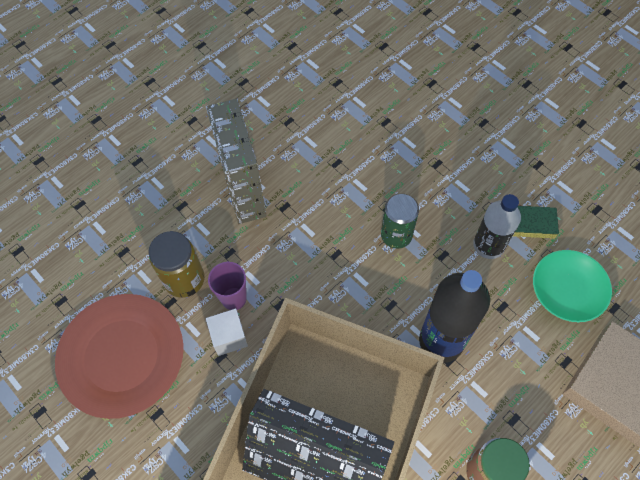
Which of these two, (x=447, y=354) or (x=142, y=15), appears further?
(x=142, y=15)

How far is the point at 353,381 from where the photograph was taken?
1.284 metres

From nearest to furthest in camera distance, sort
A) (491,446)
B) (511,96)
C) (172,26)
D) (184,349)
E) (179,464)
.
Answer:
(491,446) < (179,464) < (184,349) < (511,96) < (172,26)

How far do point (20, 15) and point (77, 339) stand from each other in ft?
2.888

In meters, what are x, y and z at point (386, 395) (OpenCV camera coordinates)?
(0.124, 0.290, 1.272)

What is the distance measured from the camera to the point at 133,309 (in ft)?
4.409

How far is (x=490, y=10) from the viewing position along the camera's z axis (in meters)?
1.680

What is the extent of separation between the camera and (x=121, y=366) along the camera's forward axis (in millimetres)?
1302

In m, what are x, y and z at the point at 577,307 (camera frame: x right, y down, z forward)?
(0.505, 0.133, 1.341)

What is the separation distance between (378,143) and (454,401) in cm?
58.3

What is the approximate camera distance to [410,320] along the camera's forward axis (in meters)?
1.338

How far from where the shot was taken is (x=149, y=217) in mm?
1444

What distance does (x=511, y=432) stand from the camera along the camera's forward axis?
1243mm

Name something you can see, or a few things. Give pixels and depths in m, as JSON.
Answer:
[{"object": "bottle", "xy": [497, 227], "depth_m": 1.277}, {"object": "sponge", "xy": [537, 222], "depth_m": 1.398}]

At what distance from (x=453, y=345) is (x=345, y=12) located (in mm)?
905

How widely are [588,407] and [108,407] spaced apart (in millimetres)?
878

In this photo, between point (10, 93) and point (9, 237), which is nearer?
point (9, 237)

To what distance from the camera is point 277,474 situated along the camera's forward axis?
116.2 centimetres
